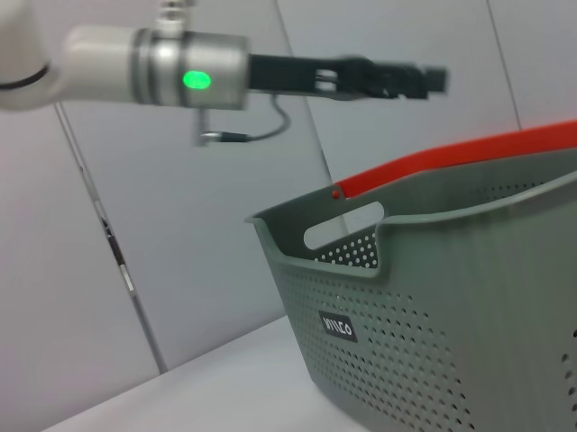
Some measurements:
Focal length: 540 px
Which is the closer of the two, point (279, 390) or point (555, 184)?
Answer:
point (555, 184)
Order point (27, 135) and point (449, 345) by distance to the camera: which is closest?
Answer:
point (449, 345)
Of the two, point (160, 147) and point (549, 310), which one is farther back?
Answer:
point (160, 147)
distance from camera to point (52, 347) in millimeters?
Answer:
769 mm
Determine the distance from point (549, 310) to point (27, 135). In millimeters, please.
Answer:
692 mm
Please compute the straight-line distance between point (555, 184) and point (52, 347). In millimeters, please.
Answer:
708 mm
